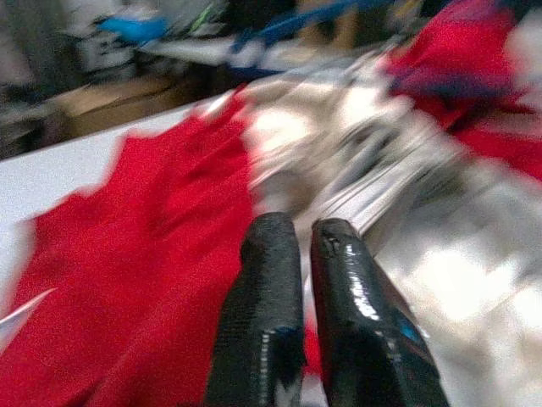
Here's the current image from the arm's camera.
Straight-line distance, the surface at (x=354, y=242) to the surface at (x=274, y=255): 0.7 inches.
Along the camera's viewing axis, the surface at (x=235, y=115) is 17.8 inches out.
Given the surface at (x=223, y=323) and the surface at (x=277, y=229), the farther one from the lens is the surface at (x=277, y=229).
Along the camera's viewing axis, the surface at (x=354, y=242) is 3.0 inches out.
